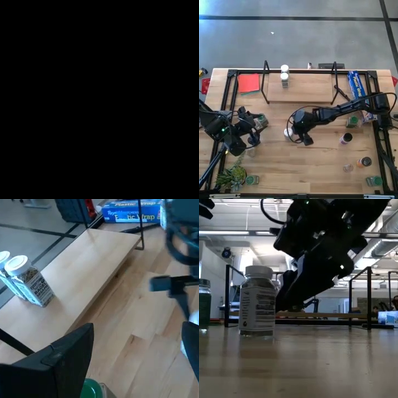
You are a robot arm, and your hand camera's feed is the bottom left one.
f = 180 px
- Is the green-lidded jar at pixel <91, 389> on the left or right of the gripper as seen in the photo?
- Left.
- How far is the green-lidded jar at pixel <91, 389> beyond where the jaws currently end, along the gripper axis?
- 5.9 cm.
